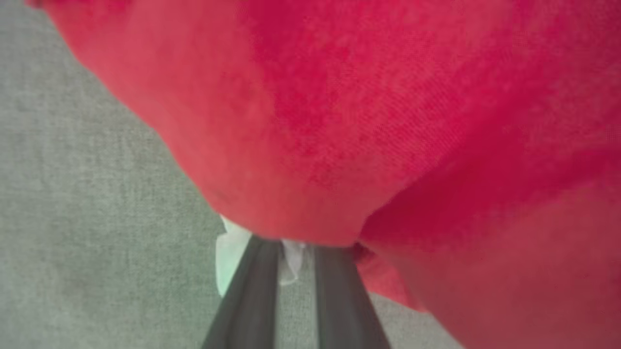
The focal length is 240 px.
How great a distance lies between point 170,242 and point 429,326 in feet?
0.410

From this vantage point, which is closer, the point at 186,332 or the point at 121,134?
the point at 121,134

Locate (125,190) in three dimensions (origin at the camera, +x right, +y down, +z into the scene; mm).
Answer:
(-66, 8, 84)

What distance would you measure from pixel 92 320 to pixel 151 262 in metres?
0.042

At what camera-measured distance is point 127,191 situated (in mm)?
84

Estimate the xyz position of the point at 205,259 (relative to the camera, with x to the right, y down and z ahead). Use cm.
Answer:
(-4.0, 3.6, 9.3)

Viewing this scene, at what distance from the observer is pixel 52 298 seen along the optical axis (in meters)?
0.094

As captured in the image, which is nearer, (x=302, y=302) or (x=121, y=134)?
(x=121, y=134)

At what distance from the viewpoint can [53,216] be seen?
85 mm

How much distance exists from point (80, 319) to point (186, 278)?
5.4cm

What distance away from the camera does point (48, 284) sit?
3.63 inches

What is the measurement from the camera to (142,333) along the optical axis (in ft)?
0.327

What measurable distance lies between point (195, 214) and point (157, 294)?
4.1 centimetres

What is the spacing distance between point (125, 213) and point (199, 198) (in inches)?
1.11

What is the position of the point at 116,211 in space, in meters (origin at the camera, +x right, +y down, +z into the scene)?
(-0.071, 0.016, 0.086)

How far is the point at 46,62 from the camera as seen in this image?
0.073 metres

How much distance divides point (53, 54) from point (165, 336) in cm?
11.6

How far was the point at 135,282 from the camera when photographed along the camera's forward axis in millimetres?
94

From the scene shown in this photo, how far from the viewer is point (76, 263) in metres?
0.090

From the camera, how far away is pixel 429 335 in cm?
11.5
